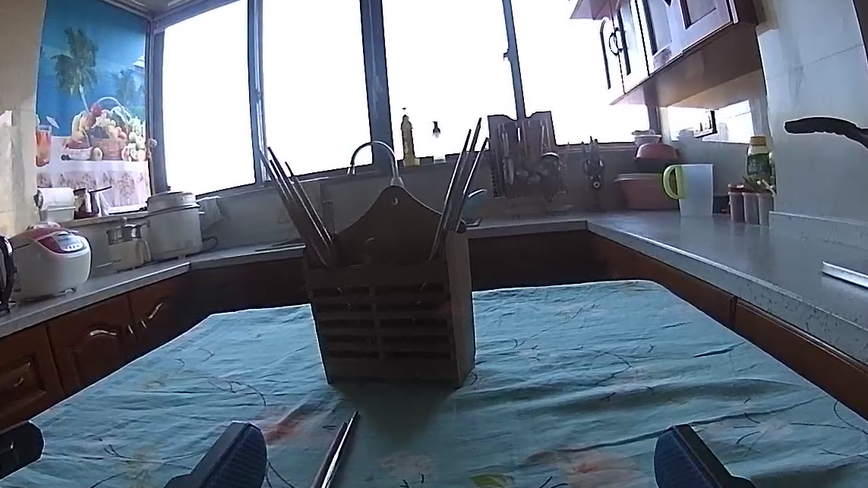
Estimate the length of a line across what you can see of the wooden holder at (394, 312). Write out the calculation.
Actual size: about 18.9 cm
Opposite edges: (382, 192), (394, 379)
Size in the image = sqrt((394 - 382)^2 + (379 - 192)^2) = 187 px
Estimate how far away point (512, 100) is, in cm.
205.5
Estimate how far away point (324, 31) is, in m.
2.06
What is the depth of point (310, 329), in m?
0.65
